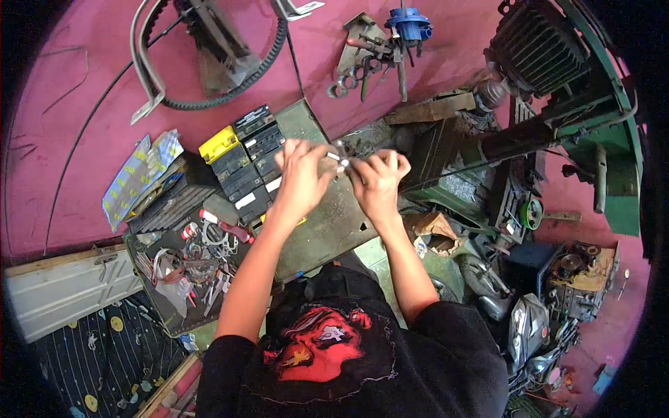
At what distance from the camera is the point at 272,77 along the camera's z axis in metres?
0.552

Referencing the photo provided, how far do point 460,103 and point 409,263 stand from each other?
1.072m

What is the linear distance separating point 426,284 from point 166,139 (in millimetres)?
630

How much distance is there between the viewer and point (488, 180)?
29.65 inches

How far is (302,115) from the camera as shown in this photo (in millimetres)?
634

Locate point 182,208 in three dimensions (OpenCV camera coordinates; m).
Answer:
(-0.466, -0.004, 0.571)

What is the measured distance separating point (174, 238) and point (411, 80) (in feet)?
4.124

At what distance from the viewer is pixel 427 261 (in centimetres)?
143.8

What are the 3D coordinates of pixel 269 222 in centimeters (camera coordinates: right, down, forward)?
(-9.0, 1.9, 32.3)

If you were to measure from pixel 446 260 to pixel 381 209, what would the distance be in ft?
4.365

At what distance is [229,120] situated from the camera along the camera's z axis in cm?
55.2

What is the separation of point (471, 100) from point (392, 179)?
3.631 feet

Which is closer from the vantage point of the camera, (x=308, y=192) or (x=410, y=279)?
(x=308, y=192)

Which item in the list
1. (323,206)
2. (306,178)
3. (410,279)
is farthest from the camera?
(323,206)

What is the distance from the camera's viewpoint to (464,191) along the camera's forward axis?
2.772ft

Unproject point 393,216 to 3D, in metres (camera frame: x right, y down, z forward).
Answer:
(0.120, 0.012, 0.386)

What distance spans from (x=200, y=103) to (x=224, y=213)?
0.377 m

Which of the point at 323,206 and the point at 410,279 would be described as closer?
the point at 410,279

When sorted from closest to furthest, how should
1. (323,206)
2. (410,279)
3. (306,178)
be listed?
(306,178)
(410,279)
(323,206)

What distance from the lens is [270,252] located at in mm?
322

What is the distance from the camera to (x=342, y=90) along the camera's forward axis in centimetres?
45.7

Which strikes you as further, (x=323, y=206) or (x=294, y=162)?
(x=323, y=206)

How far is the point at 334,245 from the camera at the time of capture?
2.114ft
